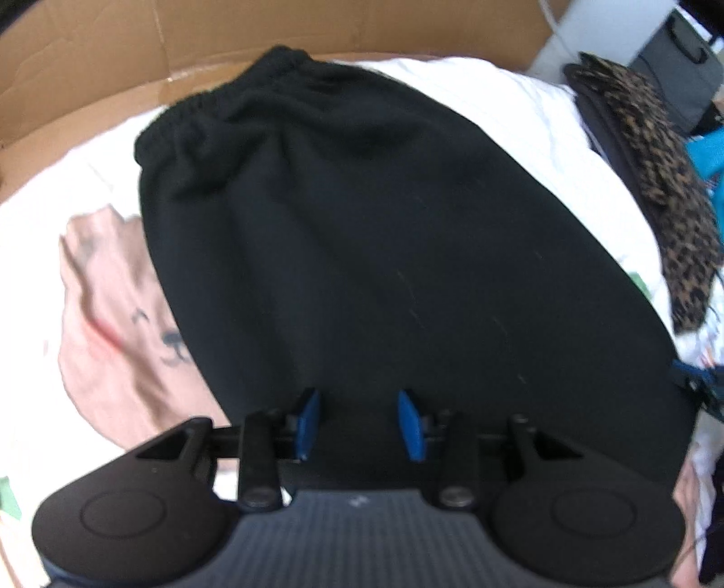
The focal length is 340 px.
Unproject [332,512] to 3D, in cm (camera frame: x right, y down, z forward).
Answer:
(-0.6, 3.8, 5.4)

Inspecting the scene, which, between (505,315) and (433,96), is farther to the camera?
(433,96)

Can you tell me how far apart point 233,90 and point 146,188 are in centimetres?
9.4

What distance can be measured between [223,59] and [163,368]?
32.2 cm

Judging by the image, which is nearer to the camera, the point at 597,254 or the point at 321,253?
the point at 321,253

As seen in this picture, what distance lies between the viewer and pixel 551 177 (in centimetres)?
26.8

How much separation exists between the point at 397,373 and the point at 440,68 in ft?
0.997

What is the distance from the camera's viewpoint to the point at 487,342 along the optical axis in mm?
184

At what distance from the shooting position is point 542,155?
0.274 meters

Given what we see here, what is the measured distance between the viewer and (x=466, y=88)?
0.882 ft

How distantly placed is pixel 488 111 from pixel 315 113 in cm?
18.3

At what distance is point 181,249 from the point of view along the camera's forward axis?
168mm

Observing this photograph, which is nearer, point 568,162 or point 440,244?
point 440,244

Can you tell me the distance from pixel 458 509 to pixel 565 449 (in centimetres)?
3.9

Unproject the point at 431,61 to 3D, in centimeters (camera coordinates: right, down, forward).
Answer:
(6.9, -26.0, 27.4)

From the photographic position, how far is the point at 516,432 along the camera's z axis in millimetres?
85

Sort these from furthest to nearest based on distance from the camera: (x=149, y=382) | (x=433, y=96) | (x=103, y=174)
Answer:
(x=433, y=96) > (x=103, y=174) > (x=149, y=382)

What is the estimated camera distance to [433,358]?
175 mm

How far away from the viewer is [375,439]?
0.510ft

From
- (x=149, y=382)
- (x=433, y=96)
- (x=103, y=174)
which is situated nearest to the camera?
(x=149, y=382)

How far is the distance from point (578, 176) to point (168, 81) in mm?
461

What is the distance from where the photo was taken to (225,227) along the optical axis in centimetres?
17.8

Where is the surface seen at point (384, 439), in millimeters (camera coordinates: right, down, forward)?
(9, 65, 156)
